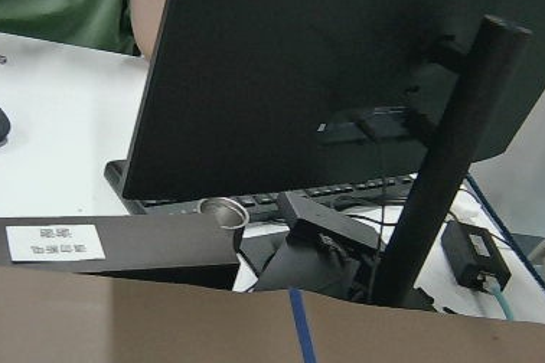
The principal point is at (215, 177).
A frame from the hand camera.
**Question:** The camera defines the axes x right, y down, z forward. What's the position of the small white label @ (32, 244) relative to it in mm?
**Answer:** (-160, 58, 584)

